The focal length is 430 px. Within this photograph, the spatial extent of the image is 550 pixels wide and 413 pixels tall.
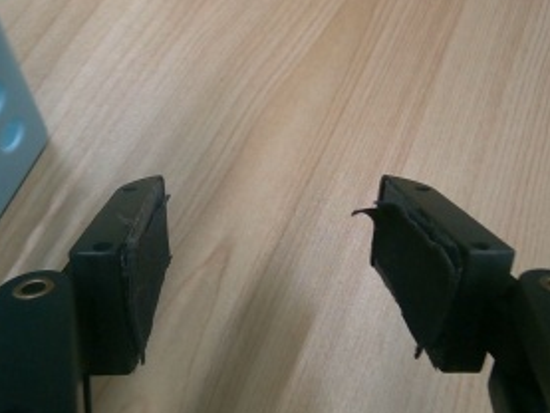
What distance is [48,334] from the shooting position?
0.191ft

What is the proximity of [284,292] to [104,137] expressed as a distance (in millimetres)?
76

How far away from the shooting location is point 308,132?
0.503 feet

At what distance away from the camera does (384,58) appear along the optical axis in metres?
0.17

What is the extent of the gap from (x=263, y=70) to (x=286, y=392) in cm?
11.0

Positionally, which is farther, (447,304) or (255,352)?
(255,352)

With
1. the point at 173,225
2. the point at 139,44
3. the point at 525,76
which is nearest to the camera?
the point at 173,225

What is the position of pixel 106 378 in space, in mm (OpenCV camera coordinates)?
(-45, 46, 111)

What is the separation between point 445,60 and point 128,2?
12.6 centimetres

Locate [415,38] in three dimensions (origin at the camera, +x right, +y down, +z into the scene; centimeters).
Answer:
(5.7, -6.8, 18.0)

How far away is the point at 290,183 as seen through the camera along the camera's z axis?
0.14 meters

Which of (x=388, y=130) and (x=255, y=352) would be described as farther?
(x=388, y=130)

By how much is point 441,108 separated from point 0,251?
0.16m

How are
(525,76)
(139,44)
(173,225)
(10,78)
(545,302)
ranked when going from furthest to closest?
(525,76) → (139,44) → (173,225) → (10,78) → (545,302)

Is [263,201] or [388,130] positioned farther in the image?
[388,130]

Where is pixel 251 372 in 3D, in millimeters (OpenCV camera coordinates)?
(-7, 47, 119)

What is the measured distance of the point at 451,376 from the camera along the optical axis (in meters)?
0.13

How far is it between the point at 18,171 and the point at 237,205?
66mm

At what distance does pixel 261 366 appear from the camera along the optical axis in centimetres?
12.1

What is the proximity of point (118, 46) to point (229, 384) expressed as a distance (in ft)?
0.39

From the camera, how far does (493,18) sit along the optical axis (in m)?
0.19

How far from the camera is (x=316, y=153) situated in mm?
150

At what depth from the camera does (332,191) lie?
0.15 meters
